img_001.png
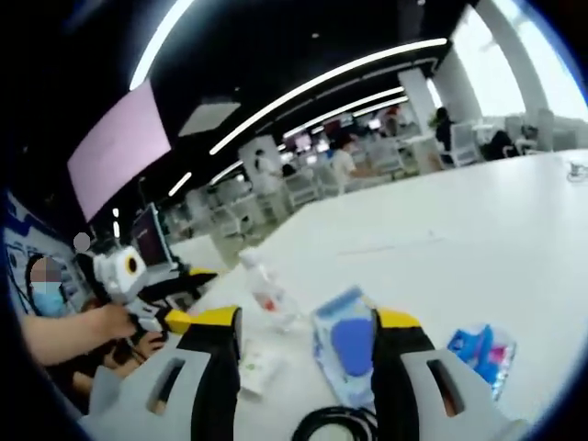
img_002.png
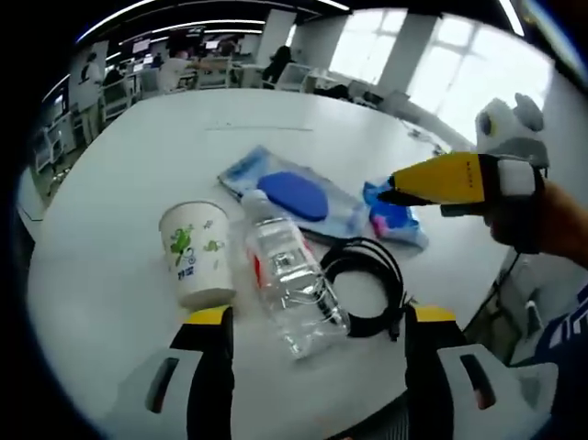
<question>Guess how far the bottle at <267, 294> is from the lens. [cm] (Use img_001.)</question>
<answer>31</answer>
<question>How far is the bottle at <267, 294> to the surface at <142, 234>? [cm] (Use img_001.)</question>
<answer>72</answer>
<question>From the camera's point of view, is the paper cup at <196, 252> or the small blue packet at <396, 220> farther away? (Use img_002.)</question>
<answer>small blue packet</answer>
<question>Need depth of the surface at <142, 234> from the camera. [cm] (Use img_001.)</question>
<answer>63</answer>
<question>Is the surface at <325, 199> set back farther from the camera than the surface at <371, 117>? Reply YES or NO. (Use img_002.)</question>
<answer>NO</answer>
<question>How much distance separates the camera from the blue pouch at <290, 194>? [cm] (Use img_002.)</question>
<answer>27</answer>
